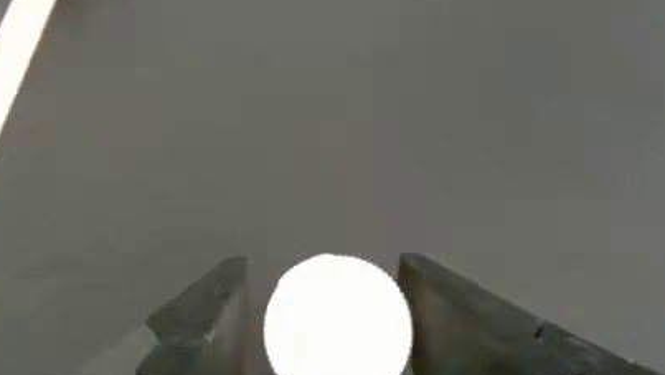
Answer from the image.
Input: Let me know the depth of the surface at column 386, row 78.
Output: 18.0 cm
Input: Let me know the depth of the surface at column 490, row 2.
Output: 18.9 cm
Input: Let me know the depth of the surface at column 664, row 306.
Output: 16.0 cm
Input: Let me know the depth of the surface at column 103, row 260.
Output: 16.0 cm
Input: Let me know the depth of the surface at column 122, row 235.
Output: 16.3 cm
